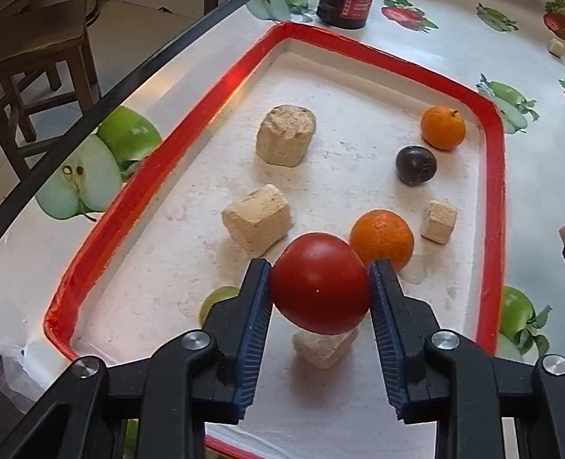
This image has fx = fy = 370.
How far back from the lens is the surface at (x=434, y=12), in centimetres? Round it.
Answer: 41
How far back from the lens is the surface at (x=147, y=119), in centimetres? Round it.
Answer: 23
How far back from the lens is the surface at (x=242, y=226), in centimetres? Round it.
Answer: 19
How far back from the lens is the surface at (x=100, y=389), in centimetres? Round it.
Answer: 7
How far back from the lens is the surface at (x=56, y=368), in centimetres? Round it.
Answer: 16
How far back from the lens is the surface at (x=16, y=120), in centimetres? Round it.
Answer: 100
